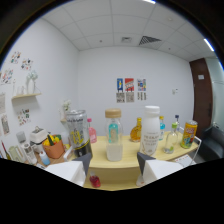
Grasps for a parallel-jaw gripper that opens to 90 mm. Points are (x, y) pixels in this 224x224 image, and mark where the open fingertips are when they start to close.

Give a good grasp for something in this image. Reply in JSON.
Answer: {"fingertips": [[87, 178], [99, 175]]}

